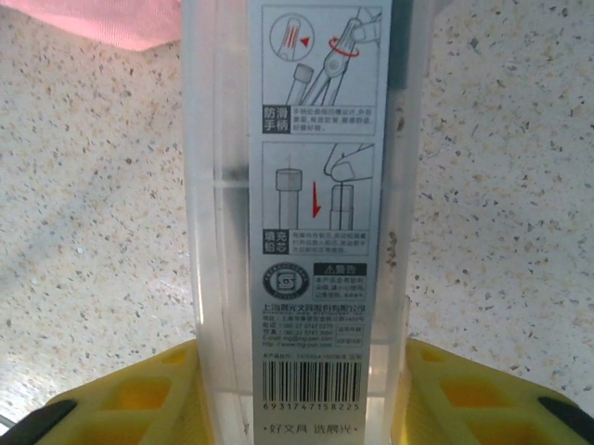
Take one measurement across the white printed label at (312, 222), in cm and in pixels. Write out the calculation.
Real size ~ 2.3 cm
Edge pixels: (250, 222), (378, 222)
Size in the image = 378 - 250 = 128 px
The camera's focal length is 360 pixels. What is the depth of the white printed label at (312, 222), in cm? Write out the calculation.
Depth = focal length * real size / size in the image = 360 * 2.3 / 128 = 6.5 cm
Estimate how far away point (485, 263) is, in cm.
16.1
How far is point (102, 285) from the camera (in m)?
0.211
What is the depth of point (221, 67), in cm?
6.5
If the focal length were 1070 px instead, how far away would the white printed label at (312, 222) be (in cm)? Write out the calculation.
Depth = focal length * real size / size in the image = 1070 * 2.3 / 128 = 19.2 cm
